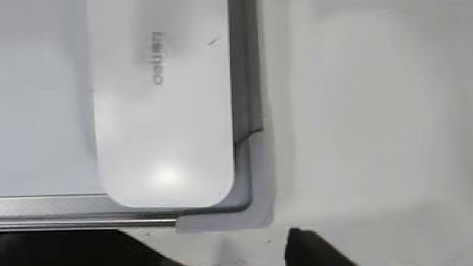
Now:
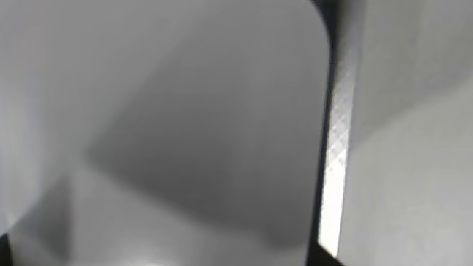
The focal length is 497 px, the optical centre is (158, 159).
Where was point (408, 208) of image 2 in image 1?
[304, 58]
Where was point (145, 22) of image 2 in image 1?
out of view
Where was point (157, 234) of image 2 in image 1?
[162, 18]
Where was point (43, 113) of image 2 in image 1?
out of view
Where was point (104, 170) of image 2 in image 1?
out of view
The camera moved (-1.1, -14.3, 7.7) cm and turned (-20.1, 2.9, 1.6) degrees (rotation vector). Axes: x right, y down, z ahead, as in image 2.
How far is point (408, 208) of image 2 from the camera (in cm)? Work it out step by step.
Same point in image 1: (304, 58)
Lens distortion: small
With the camera's turn undone = (304, 58) rotated by (20.1, -2.9, -1.6) degrees = (291, -148)
Disparity in y = -148 - 208 = -356 px
Pixels from centre = -148 - 159 = -307 px
Depth = (focal length * move down - pixels from centre * move ahead) / disparity = (497 * (-14.3) - (-307) * 7.7) / (-356) = (-7107.1 - (-2363.9)) / (-356) = -4743.2 / (-356) = 13.3 cm
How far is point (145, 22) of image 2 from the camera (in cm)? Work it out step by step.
Same point in image 1: out of view, so can't triangulate
Estimated depth ≈ 8.8 cm
